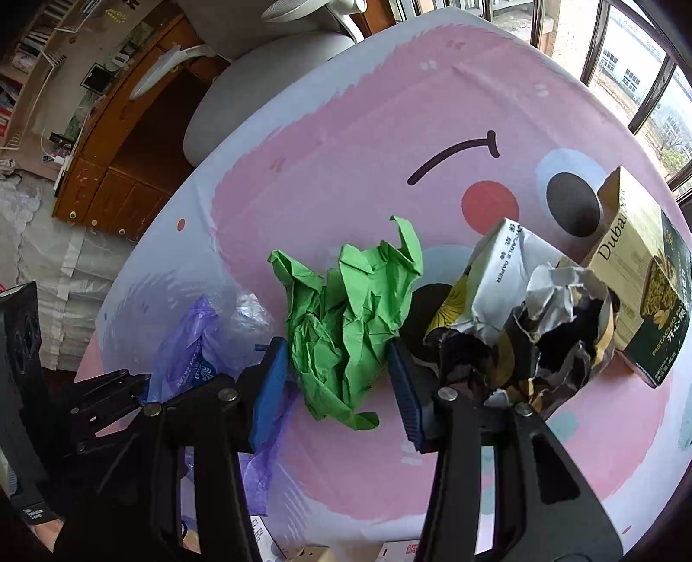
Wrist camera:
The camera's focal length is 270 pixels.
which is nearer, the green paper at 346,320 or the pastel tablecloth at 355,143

The green paper.

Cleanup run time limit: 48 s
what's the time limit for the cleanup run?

48 s

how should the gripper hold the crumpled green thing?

Gently, with a light squeeze.

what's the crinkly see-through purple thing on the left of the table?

It looks like a thin plastic bag.

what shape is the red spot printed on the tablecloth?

It's round.

